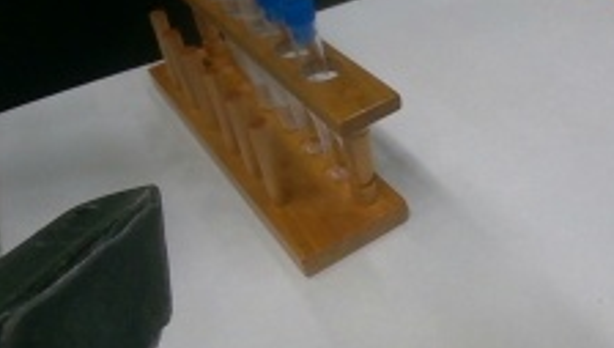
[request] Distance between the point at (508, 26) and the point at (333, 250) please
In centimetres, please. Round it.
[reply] It comes to 28 centimetres.
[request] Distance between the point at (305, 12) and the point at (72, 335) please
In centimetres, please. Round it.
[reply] It comes to 24 centimetres.
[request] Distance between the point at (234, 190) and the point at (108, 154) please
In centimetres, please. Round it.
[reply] It comes to 10 centimetres.
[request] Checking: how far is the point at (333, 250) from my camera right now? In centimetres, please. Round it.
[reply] It's roughly 31 centimetres from the lens.
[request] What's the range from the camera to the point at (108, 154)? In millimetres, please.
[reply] About 426 millimetres from the camera.
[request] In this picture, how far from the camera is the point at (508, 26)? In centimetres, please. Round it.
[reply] Close to 48 centimetres.
